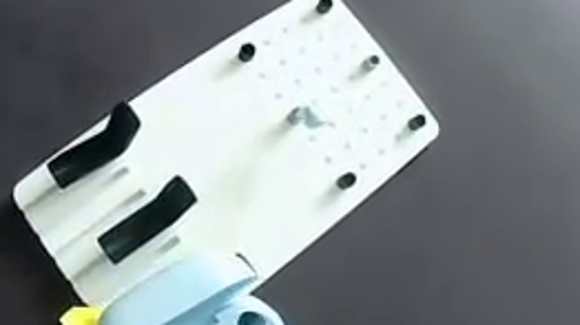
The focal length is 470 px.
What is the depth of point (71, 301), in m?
0.30
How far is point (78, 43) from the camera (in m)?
0.33
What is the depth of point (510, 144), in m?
0.39
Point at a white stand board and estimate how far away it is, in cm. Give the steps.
Location: (264, 131)
Edges: (166, 78), (292, 257)
Size in the image = √((292 − 166)² + (257 − 78)²) = 219 px
Actual size ≈ 15.8 cm
Depth = focal length × actual size / size in the image = 470 × 15.8 / 219 = 33.9 cm
